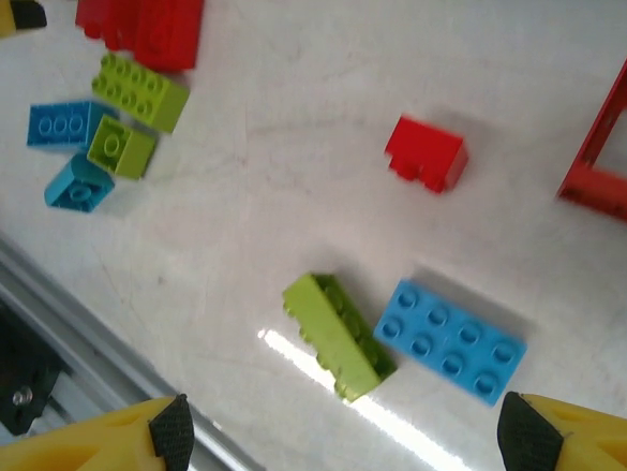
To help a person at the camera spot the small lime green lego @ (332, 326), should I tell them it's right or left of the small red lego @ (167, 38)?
right
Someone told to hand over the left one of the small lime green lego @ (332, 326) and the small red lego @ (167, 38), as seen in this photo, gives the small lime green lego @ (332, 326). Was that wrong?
yes
